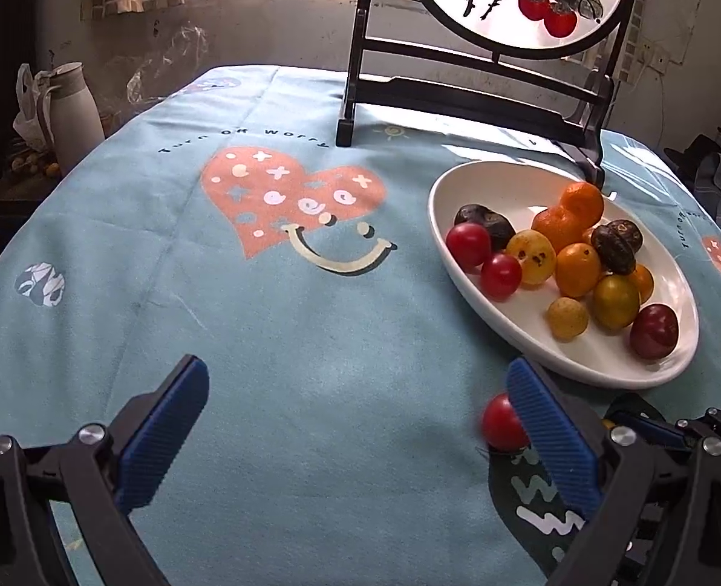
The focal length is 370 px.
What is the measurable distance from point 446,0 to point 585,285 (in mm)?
358

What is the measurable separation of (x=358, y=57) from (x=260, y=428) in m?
0.380

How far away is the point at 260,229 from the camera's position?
0.829 ft

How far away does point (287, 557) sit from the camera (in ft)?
0.422

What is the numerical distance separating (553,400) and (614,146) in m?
0.681

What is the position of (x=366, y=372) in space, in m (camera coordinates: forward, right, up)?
(0.197, 0.003, -0.043)

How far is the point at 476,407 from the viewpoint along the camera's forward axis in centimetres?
18.9

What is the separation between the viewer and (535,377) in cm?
10.0

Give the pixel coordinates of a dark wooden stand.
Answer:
[477, 91]

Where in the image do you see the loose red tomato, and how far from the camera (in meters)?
[501,421], 0.167 meters

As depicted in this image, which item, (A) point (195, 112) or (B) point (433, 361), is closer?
(B) point (433, 361)

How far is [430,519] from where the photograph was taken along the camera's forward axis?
14.9cm

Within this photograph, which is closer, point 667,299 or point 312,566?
point 312,566

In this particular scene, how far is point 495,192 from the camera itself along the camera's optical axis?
12.81 inches

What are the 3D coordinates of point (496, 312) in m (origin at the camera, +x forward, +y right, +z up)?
(0.192, 0.074, -0.012)

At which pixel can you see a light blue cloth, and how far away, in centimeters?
[295,351], 19.8 centimeters

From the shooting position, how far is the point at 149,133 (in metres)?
0.320

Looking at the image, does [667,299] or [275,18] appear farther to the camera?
[275,18]

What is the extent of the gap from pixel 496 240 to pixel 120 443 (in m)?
0.253

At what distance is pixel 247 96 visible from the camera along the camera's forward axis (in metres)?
0.436
